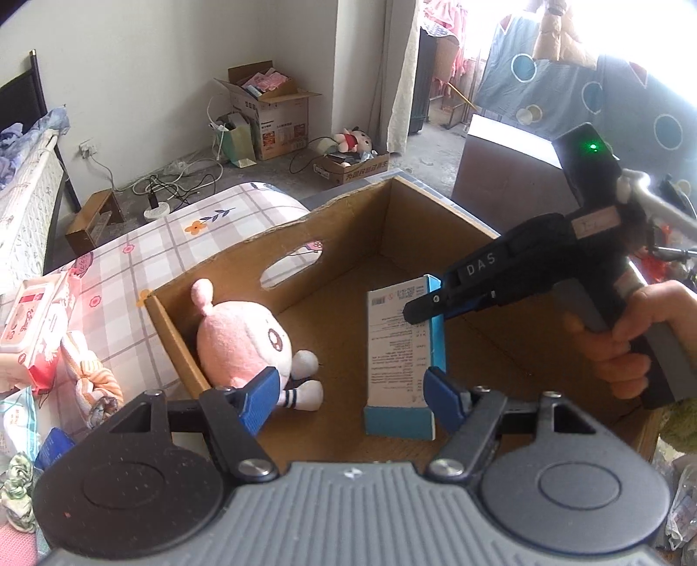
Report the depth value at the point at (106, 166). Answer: About 50.0 inches
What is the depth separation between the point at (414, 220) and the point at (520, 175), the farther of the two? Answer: About 25.8 inches
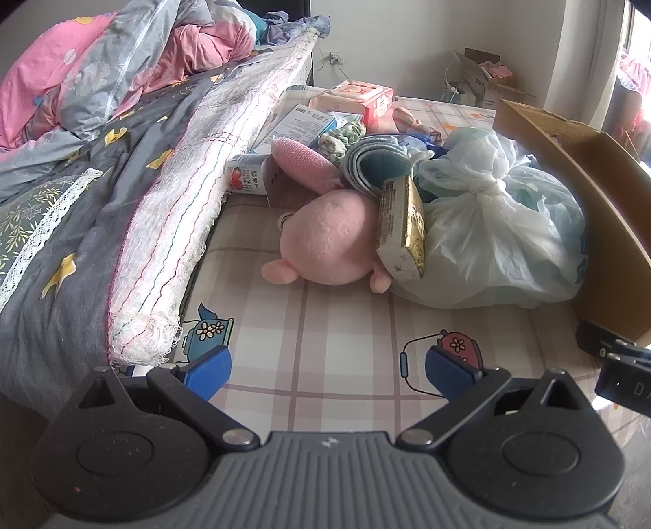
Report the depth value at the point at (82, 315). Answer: About 7.1 inches
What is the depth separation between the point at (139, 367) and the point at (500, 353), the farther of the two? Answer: About 1.9 inches
